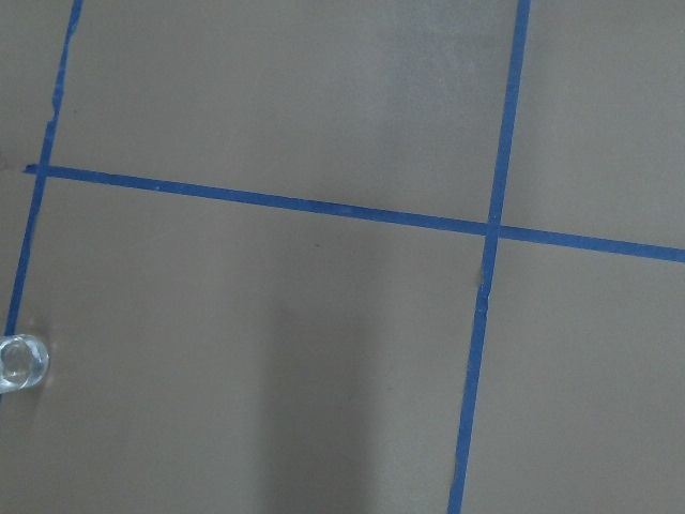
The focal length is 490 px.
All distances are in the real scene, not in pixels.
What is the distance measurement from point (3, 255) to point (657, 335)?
557 millimetres

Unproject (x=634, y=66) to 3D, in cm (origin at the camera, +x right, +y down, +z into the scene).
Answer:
(23.4, -15.2, 39.8)

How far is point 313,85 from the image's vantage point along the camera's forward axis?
428 mm

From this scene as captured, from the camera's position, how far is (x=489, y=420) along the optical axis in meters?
0.389

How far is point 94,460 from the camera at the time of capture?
421mm

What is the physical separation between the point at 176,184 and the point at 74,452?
246 mm

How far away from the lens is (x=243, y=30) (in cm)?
43.9

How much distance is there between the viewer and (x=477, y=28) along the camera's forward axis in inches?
16.36

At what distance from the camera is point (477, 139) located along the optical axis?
40.8 cm

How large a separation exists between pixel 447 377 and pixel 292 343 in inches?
5.07

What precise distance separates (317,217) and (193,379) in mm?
172

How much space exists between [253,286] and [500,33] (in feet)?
0.972

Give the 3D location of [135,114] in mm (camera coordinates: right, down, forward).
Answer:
(-187, -127, 444)

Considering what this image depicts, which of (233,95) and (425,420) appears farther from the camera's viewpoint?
(233,95)

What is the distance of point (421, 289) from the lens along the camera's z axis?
403mm

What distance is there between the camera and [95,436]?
423mm

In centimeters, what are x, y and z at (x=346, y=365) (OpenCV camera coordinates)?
(0.2, 9.0, 40.5)

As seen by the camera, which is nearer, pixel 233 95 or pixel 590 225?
pixel 590 225

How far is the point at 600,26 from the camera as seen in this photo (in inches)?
15.90

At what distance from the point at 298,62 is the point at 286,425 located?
0.309m

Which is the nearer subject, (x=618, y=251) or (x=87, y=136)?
(x=618, y=251)
